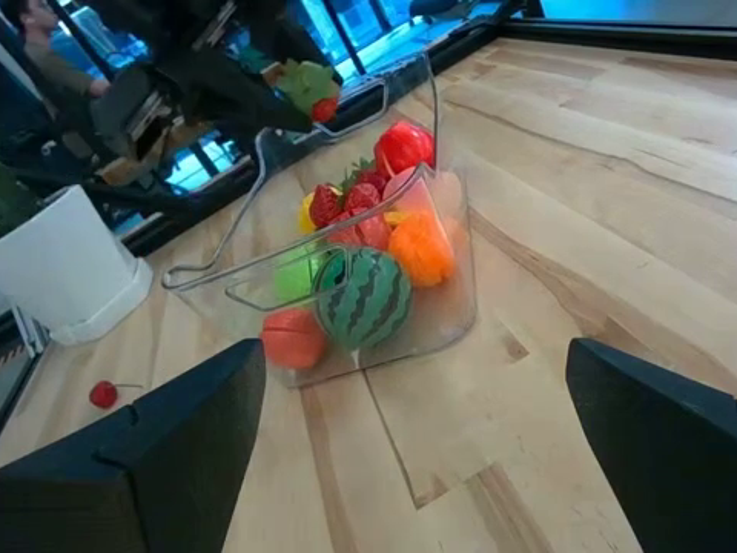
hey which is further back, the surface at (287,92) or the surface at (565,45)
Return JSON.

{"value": "surface at (565,45)"}

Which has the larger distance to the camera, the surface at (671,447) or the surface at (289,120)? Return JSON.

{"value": "surface at (289,120)"}

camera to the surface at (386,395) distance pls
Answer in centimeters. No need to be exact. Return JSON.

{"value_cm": 29}

